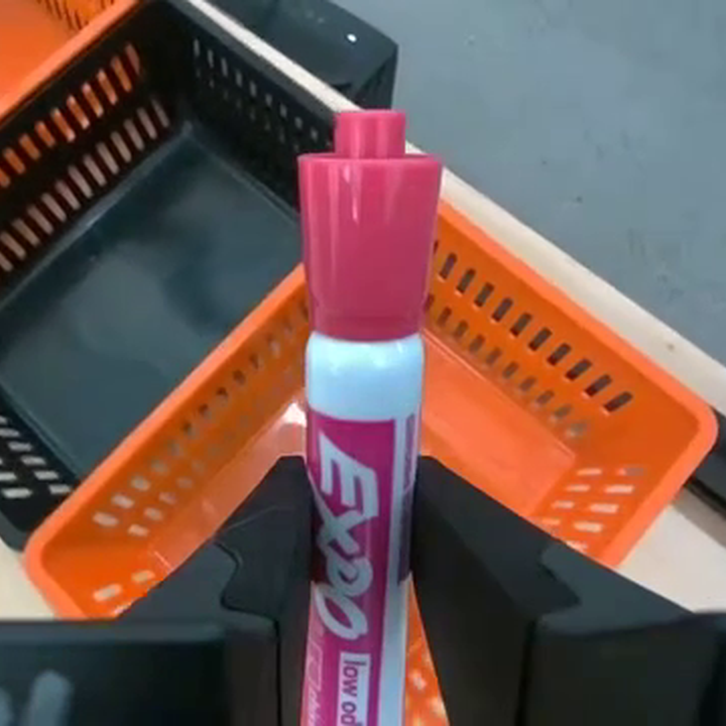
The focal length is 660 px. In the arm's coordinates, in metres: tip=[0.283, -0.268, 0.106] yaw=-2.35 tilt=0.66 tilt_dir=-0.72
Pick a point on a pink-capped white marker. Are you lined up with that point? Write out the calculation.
Pink-capped white marker: at (357, 404)
Going straight down, the gripper lands at: (358, 476)
Offset right in the image ≈ -0.001 m
Offset up in the image ≈ 0.006 m
Image right, in the arm's axes = (cos(yaw), sin(yaw)) = (cos(-2.35), sin(-2.35)) = (-0.703, -0.711)
Image up, in the arm's axes = (-sin(yaw), cos(yaw)) = (0.711, -0.703)
Move = offset right × image right + offset up × image up = -0.001 × (-0.703, -0.711) + 0.006 × (0.711, -0.703) = (0.005, -0.004) m
Goal = tip + move = (0.283, -0.268) + (0.005, -0.004) = (0.288, -0.272) m
Length of the move = √(0.005² + (-0.004)²) = 0.006 m
Lined up (within 0.02 m)? 0.006 < 0.02, so yes
